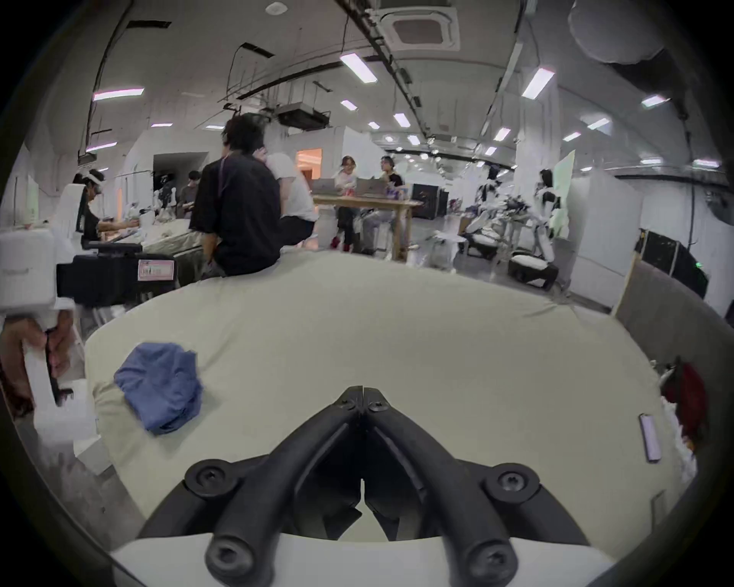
* **camera-to-spot at 487,186 distance:** 2.77 metres
* **distance between the spot at 514,182 and the spot at 492,198:** 2.56 metres
* **depth of the spot at 416,378:** 0.40 metres
* **point-to-point distance the spot at 487,186–the spot at 416,378:** 3.47 metres
